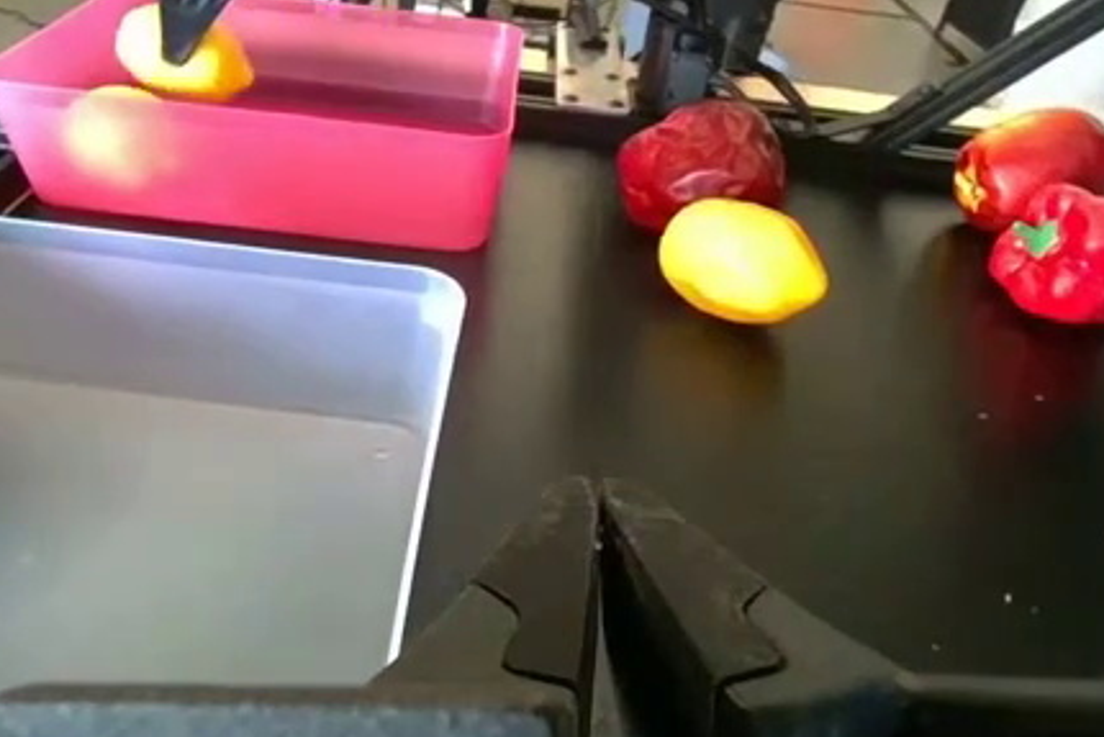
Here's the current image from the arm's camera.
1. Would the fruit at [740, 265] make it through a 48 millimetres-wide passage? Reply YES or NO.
NO.
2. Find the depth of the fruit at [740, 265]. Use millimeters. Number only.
376
